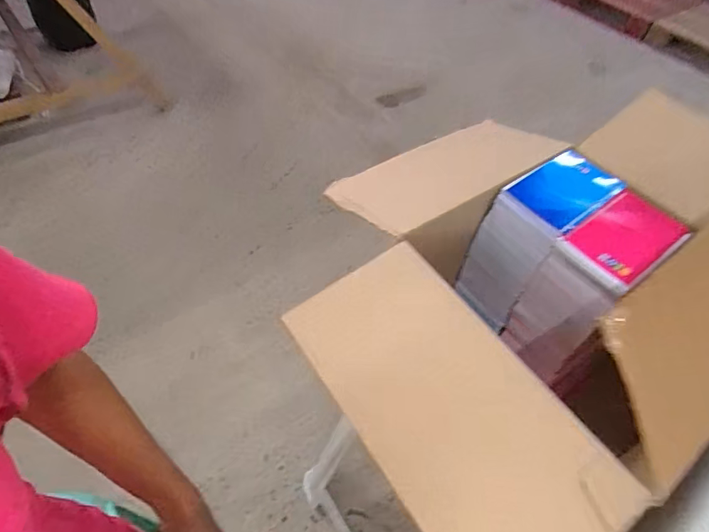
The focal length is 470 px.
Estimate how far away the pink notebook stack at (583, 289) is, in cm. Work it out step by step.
Opposite edges: (651, 202), (528, 366)
Physical size: about 23.8 cm
Size in the image = sqrt((651 - 528)^2 + (366 - 202)^2) = 205 px
Depth = focal length * physical size / size in the image = 470 * 23.8 / 205 = 54.6 cm
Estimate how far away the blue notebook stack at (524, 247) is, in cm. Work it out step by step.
Opposite edges: (587, 160), (466, 302)
Physical size: about 23.5 cm
Size in the image = sqrt((587 - 466)^2 + (302 - 160)^2) = 187 px
Depth = focal length * physical size / size in the image = 470 * 23.5 / 187 = 59.1 cm
